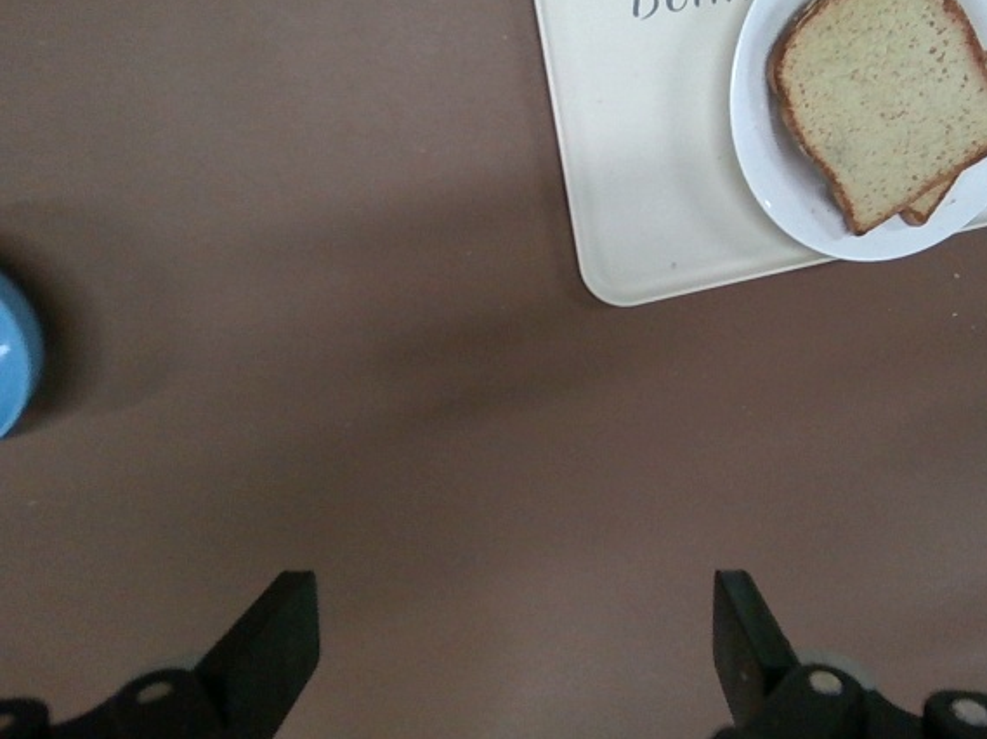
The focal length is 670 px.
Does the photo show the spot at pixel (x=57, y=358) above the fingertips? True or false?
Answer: True.
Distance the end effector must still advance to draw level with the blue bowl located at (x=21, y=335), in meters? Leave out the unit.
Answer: 0.210
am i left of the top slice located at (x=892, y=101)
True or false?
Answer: True.
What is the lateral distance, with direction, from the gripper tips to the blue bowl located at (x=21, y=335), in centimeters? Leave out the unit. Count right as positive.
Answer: -29.0
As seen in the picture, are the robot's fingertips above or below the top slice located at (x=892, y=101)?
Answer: Below.
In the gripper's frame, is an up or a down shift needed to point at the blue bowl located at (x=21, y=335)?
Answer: up
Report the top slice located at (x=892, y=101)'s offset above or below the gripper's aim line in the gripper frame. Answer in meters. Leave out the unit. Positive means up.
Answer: 0.179
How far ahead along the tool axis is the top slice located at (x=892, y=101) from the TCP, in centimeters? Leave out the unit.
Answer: 25.5
